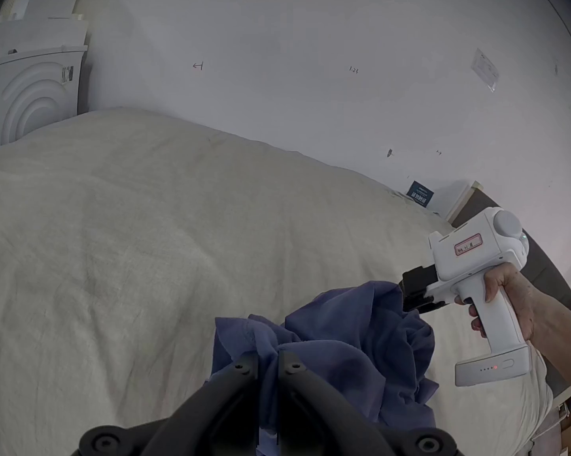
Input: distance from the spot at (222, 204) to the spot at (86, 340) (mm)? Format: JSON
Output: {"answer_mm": 294}
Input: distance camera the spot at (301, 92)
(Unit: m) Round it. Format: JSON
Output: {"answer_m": 0.87}
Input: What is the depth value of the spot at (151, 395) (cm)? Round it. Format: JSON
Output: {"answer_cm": 12}
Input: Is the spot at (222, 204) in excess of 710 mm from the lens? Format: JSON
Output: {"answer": false}
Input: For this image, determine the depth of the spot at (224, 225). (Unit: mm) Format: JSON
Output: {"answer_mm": 332}
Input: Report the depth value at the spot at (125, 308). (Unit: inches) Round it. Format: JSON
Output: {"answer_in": 7}
